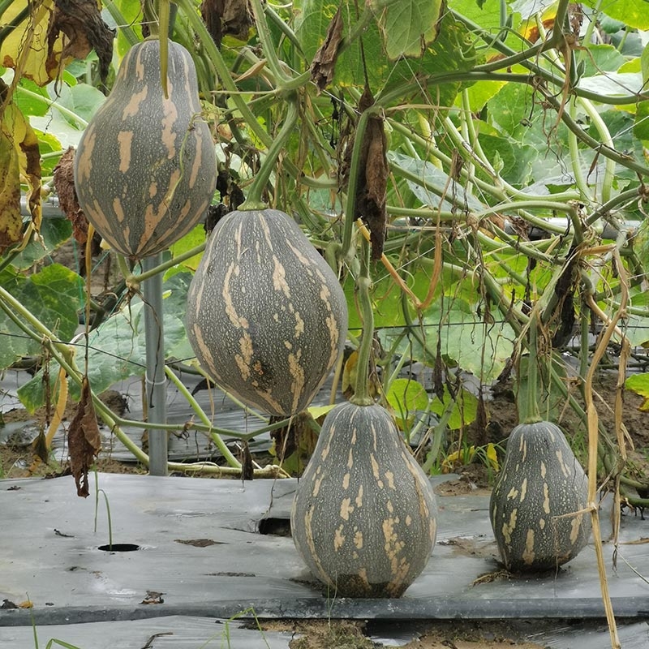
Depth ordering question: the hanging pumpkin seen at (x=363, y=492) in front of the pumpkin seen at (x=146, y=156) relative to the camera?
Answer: No.
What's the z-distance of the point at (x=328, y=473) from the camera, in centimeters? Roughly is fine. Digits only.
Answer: 176
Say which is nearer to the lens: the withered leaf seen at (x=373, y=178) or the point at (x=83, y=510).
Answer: withered leaf seen at (x=373, y=178)
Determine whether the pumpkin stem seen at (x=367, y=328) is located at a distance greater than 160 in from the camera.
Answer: No.
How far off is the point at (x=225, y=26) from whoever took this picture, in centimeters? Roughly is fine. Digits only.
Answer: 161
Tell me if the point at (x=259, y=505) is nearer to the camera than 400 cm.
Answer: Yes.
